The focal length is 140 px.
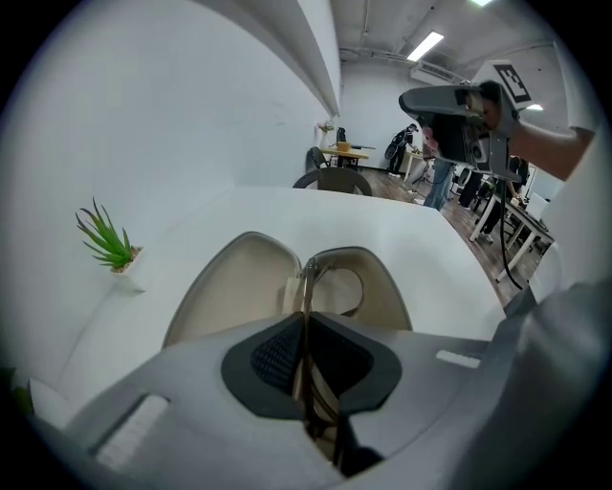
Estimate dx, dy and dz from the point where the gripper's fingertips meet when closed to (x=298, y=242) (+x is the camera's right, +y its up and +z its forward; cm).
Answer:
(-1.9, 5.4, 10.7)

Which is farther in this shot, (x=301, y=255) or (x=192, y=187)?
(x=192, y=187)

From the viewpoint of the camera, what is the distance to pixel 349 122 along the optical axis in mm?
3344

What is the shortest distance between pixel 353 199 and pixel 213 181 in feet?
1.231

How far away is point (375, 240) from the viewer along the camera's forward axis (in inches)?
8.64

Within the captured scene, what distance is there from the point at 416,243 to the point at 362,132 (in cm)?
482.1

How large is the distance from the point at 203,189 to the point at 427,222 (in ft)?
1.794

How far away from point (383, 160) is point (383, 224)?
459.5 centimetres

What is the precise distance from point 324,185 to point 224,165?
82.5 centimetres

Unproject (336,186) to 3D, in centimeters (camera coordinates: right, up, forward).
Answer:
(23.0, 43.5, 104.3)

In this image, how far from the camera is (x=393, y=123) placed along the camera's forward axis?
304.6 centimetres

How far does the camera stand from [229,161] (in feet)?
1.251

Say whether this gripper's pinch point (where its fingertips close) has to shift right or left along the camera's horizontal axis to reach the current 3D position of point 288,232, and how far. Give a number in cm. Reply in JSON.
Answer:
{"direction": "left", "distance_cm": 3.7}

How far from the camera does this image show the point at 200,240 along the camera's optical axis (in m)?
0.221

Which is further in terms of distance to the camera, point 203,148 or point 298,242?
point 203,148

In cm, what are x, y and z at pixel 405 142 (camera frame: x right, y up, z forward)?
(253.2, 256.3, 277.0)

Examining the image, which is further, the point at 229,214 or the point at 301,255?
the point at 229,214

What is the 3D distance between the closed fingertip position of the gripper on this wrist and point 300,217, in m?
0.189

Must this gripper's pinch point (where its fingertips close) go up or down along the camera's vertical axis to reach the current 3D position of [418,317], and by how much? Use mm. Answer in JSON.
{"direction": "down", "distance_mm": 31}

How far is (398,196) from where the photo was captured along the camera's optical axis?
2.254m

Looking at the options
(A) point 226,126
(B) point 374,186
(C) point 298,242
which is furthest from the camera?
(B) point 374,186

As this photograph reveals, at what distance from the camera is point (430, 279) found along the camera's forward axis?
0.162 m

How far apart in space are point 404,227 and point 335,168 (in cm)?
90.5

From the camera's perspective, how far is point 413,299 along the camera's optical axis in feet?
0.477

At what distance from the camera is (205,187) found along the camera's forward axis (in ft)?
1.048

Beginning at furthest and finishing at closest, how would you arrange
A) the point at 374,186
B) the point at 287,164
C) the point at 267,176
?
the point at 374,186, the point at 287,164, the point at 267,176

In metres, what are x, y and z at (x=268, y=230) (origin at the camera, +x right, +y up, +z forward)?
(-0.065, 0.022, 0.242)
